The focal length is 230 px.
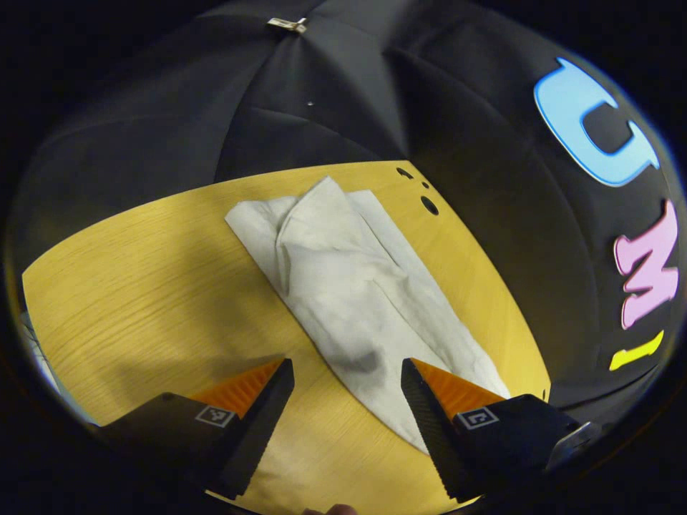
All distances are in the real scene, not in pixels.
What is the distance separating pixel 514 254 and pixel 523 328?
25.5 centimetres

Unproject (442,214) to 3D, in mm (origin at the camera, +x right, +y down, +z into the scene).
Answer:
(229, -113, 487)

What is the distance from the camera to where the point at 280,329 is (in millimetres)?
154

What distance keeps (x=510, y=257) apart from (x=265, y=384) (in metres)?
0.65

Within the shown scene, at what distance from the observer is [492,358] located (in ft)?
0.99

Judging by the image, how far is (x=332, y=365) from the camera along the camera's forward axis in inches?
6.09

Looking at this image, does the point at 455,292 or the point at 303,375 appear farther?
the point at 455,292

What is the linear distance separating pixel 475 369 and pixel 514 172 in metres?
0.47

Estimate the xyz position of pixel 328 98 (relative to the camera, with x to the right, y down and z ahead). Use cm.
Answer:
(-4.2, -45.6, 44.4)

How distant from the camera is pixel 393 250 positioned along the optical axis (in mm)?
290

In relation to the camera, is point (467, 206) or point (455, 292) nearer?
point (455, 292)

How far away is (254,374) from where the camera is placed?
4.14 inches

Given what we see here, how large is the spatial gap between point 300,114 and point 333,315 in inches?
22.72

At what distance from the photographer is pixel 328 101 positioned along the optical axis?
453 mm

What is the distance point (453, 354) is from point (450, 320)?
0.181 feet

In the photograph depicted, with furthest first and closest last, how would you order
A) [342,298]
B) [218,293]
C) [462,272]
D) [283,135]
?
[283,135]
[462,272]
[342,298]
[218,293]

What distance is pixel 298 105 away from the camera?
460mm

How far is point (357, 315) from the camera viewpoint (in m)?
0.20

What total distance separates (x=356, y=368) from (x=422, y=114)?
1.962ft

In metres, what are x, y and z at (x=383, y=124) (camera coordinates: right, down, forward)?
(0.100, -0.393, 0.493)

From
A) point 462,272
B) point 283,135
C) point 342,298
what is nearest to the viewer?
point 342,298

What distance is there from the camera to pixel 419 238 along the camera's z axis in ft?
1.16

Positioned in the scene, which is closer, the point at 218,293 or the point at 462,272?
the point at 218,293
